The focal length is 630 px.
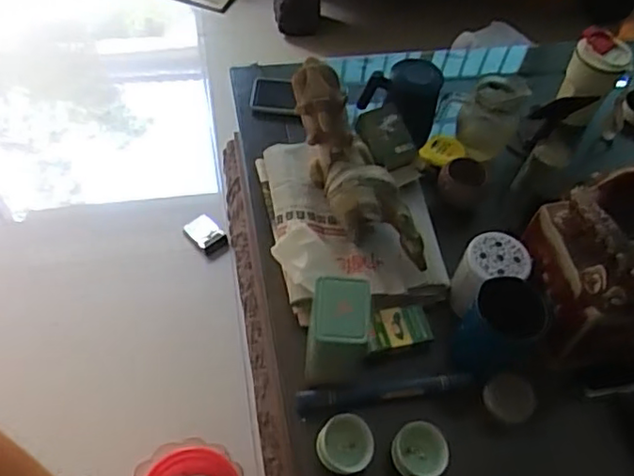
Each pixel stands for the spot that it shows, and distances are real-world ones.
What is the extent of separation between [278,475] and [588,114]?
0.796 meters

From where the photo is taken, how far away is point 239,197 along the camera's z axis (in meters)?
1.264

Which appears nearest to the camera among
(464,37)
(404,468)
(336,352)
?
(404,468)

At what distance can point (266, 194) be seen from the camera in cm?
97.1

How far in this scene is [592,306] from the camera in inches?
28.90

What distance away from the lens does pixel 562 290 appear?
2.661 feet

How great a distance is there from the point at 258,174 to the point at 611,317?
0.536m

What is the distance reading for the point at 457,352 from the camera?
0.834m

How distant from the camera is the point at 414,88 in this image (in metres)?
1.014

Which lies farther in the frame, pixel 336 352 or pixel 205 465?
pixel 205 465

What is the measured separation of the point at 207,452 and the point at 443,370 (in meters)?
0.579

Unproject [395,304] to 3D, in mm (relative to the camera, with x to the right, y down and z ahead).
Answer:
(109, 92, 879)

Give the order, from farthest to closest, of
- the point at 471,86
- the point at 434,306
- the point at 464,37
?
the point at 464,37, the point at 471,86, the point at 434,306

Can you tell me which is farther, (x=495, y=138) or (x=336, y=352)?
(x=495, y=138)

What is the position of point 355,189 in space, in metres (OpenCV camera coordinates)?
(0.050, -0.064, 0.833)

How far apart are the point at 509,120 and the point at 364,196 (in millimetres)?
349

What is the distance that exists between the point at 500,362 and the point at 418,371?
11.1 cm

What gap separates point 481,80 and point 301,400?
0.564m

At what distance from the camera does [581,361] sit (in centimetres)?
84.1

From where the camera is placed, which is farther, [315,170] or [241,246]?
[241,246]

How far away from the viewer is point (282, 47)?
205.6cm

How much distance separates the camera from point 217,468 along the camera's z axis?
1.190m

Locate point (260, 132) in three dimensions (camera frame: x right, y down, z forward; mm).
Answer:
(-96, -178, 1068)
